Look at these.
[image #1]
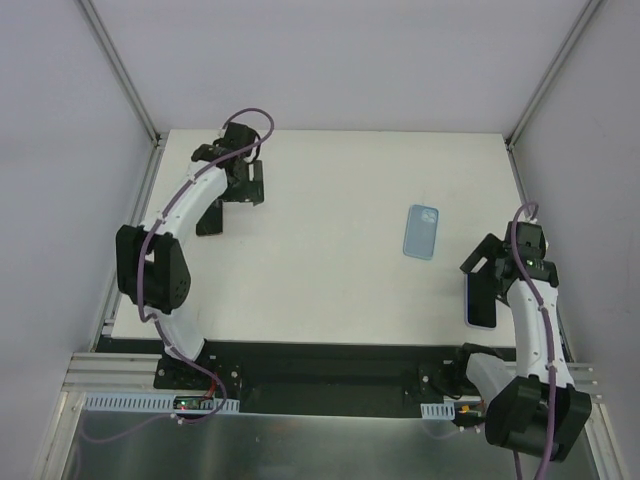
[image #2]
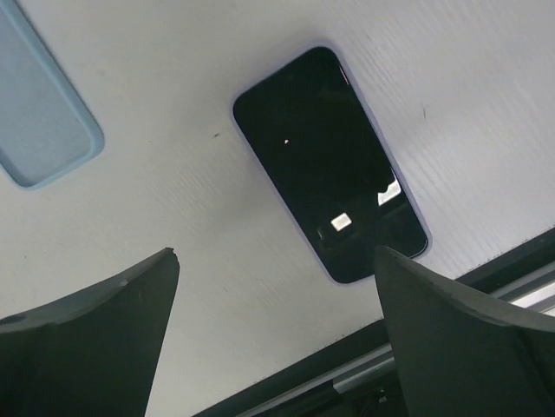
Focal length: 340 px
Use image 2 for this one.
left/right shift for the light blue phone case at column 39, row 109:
Left: 0.160 meters.
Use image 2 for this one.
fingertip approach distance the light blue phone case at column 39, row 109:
0.116 meters.
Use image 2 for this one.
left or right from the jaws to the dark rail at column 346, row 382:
Right.
